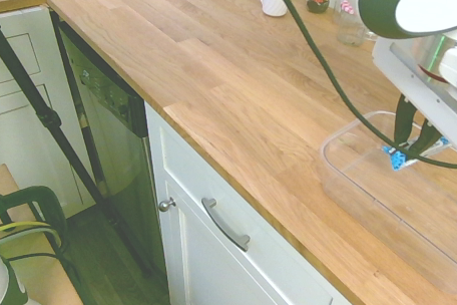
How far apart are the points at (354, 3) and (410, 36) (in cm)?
5.6
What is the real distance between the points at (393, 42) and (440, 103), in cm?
9.7
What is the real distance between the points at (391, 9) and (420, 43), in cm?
11.6
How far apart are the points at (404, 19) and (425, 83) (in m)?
0.162
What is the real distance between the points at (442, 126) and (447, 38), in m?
0.117
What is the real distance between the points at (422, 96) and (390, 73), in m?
0.058
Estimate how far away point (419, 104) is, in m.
0.474
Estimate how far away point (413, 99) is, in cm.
48.2
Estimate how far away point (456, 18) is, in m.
0.319
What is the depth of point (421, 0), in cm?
30.3
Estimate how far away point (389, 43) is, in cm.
49.2
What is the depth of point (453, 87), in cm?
40.4
